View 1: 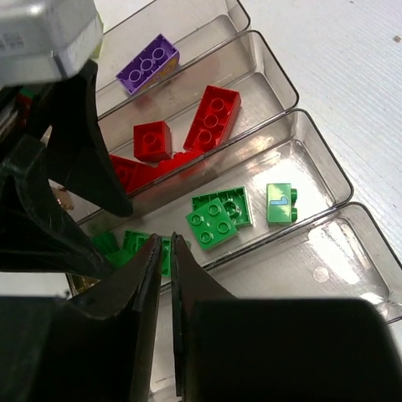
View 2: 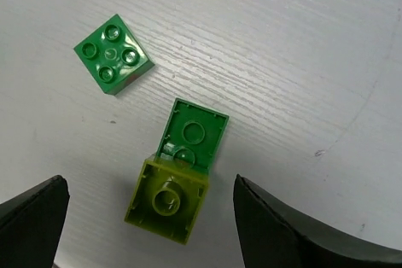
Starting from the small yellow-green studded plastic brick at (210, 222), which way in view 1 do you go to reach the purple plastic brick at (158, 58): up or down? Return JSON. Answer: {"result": "up"}
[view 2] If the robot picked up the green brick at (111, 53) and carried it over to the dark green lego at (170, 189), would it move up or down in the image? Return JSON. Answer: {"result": "down"}
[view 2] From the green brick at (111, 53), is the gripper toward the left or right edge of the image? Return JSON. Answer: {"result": "right"}
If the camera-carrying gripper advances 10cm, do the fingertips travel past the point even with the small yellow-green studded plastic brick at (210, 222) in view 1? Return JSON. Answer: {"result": true}
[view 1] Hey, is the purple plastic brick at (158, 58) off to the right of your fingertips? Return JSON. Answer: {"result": false}
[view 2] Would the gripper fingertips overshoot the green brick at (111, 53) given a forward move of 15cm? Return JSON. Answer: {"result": true}
